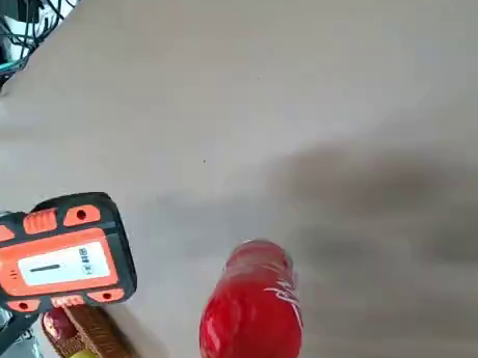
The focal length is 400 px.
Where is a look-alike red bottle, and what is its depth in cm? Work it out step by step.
Pixel: (250, 330)
Edge pixels: (202, 354), (296, 357)
Span in the image = sqrt((296 - 202)^2 + (357 - 354)^2) = 94 px
True span ≈ 4.0 cm
Distance from the camera = focal length * true span / span in the image = 400 * 4.0 / 94 = 17.0 cm
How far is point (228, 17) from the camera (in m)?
0.452
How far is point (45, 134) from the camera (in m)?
0.822
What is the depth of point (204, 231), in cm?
57.8
